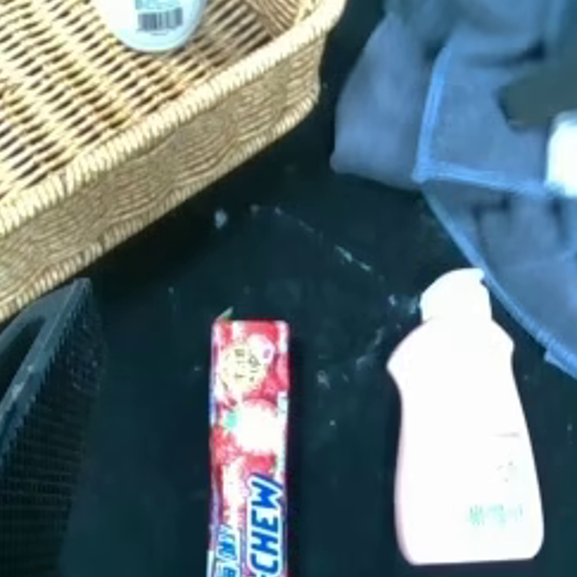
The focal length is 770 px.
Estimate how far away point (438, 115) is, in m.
0.311
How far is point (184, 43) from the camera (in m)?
0.349
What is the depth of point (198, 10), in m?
0.334
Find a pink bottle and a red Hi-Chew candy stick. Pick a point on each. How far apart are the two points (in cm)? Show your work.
Pink bottle: pixel (461, 454), depth: about 28.5 cm
Red Hi-Chew candy stick: pixel (250, 495), depth: about 27.9 cm
Difference across the image: about 7.9 cm
Depth difference = 28.5 - 27.9 = 0.6 cm
Distance = sqrt(difference across the image^2 + depth difference^2) = sqrt(7.9^2 + 0.6^2) = 7.9 cm
